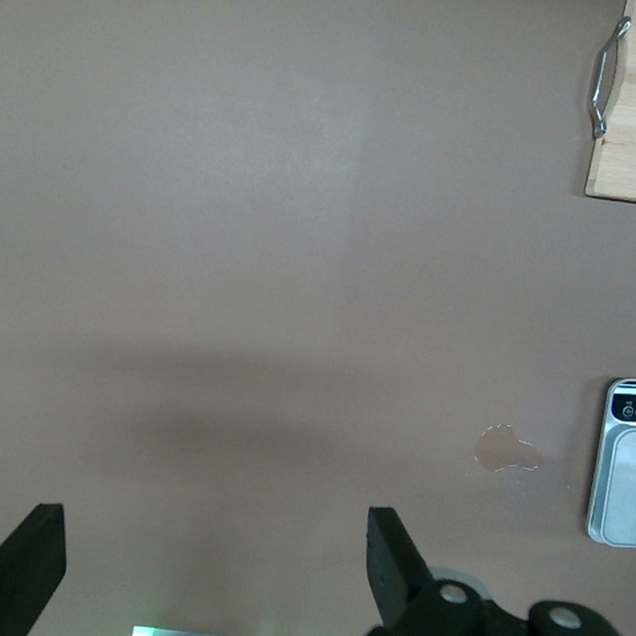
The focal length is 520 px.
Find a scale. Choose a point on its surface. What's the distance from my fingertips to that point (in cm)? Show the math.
Where the fingertips would meet: pixel (218, 517), depth: about 16.4 cm
Scale: pixel (632, 464), depth: about 57.5 cm
Forward = object depth - fingertip depth = 57.5 - 16.4 = 41.1 cm
Right of the fingertips: about 44.2 cm
Down from the fingertips: about 9.7 cm
Distance = sqrt(forward^2 + right^2 + down^2) = sqrt(41.1^2 + 44.2^2 + 9.7^2) = 61.1 cm
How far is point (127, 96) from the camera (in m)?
0.543
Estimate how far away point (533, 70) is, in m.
0.536
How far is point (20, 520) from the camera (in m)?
0.631
